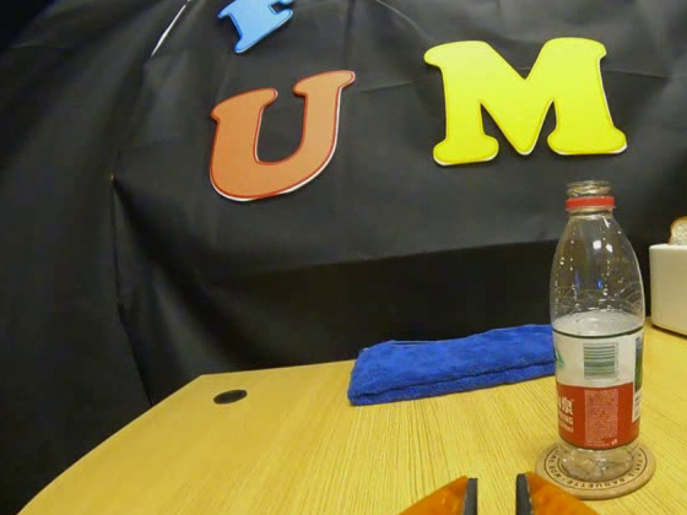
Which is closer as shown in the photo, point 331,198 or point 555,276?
point 555,276

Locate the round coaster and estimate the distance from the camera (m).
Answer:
[596, 488], 0.169 m

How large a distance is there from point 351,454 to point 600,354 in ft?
0.81

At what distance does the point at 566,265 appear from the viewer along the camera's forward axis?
193 mm

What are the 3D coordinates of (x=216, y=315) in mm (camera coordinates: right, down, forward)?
(-257, 114, 744)

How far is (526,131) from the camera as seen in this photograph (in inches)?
23.66

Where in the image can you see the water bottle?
(598, 339)

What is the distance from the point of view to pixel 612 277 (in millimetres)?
174

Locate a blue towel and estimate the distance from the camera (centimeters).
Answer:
(450, 362), 45.2 centimeters

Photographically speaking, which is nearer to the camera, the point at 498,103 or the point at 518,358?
the point at 518,358

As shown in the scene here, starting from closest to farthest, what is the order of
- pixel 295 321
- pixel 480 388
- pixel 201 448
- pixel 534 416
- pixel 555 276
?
pixel 555 276 → pixel 534 416 → pixel 201 448 → pixel 480 388 → pixel 295 321

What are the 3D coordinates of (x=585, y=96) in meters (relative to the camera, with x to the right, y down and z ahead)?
(0.394, -0.361, 0.567)

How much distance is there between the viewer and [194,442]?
0.40 meters

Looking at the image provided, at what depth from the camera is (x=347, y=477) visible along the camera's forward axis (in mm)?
275

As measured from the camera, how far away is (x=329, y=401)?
1.563ft

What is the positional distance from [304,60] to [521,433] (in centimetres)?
88.5

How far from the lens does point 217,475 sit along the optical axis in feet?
1.01

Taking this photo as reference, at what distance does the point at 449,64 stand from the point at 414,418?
2.257 ft

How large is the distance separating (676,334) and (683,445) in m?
0.35

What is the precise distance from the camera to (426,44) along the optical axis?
0.69m
